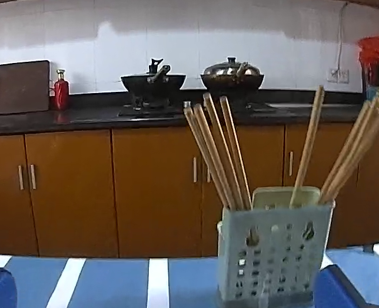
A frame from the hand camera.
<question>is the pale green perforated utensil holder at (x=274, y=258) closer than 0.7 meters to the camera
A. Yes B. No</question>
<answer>A</answer>
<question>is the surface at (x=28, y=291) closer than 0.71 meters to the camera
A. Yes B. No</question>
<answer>A</answer>
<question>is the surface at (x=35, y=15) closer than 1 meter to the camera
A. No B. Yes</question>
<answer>A</answer>
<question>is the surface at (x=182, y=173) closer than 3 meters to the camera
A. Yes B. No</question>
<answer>A</answer>
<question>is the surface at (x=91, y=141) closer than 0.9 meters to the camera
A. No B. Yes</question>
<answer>A</answer>
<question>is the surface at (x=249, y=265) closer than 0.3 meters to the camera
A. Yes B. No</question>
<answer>B</answer>
